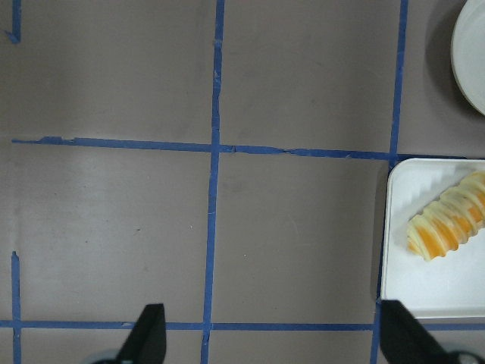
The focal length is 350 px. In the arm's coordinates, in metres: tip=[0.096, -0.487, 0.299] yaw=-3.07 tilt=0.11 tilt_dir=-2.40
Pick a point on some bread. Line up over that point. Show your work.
Bread: pixel (450, 220)
Spot straight below the gripper: (235, 220)
Error right in the image ≈ 0.266 m
Error up in the image ≈ -0.002 m
Image right, in the arm's axes = (cos(yaw), sin(yaw)) = (cos(-3.07), sin(-3.07)) = (-0.997, -0.072)
Image up, in the arm's axes = (-sin(yaw), cos(yaw)) = (0.072, -0.997)
Move = error right × image right + error up × image up = 0.266 × (-0.997, -0.072) + (-0.002) × (0.072, -0.997) = (-0.265, -0.017) m
New position = tip + move = (0.096, -0.487) + (-0.265, -0.017) = (-0.169, -0.504) m
Distance to move = √((-0.265)² + (-0.017)²) = 0.266 m
Already lined up (within 0.02 m)? 0.266 ≥ 0.02, so no
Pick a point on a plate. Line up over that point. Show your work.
Plate: pixel (442, 287)
Spot straight below the gripper: (235, 220)
Error right in the image ≈ 0.285 m
Error up in the image ≈ -0.104 m
Image right, in the arm's axes = (cos(yaw), sin(yaw)) = (cos(-3.07), sin(-3.07)) = (-0.997, -0.072)
Image up, in the arm's axes = (-sin(yaw), cos(yaw)) = (0.072, -0.997)
Move = error right × image right + error up × image up = 0.285 × (-0.997, -0.072) + (-0.104) × (0.072, -0.997) = (-0.292, 0.083) m
New position = tip + move = (0.096, -0.487) + (-0.292, 0.083) = (-0.196, -0.404) m
Distance to move = √((-0.292)² + 0.083²) = 0.304 m
Already lined up (within 0.02 m)? 0.304 ≥ 0.02, so no
